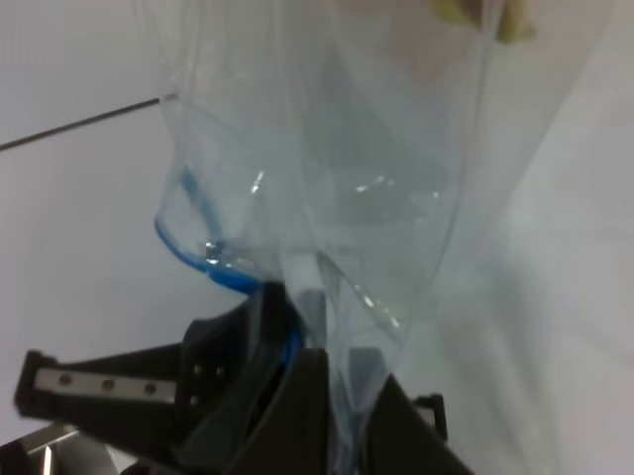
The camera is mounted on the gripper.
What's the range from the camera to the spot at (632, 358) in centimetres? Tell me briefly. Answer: Looking through the camera, the spot at (632, 358) is about 22.9 cm away.
